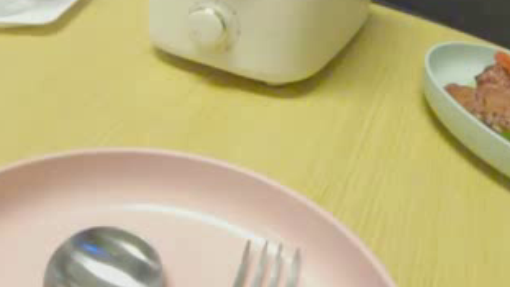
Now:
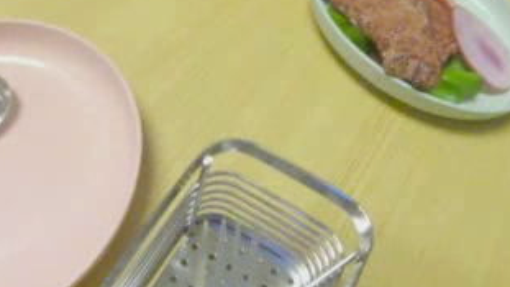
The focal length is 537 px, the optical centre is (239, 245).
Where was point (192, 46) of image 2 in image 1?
[346, 176]
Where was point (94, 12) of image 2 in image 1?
[207, 145]
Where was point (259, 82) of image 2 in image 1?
[438, 209]
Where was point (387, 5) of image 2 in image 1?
out of view
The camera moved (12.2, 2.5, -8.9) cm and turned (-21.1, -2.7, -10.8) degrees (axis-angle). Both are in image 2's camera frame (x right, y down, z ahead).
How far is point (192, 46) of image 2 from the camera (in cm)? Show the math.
In image 1: (346, 176)
Lens distortion: too large to triangulate
Depth by eye ≈ 34.5 cm
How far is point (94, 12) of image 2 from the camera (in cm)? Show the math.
In image 1: (207, 145)
Lens distortion: too large to triangulate
Depth by eye ≈ 34.3 cm
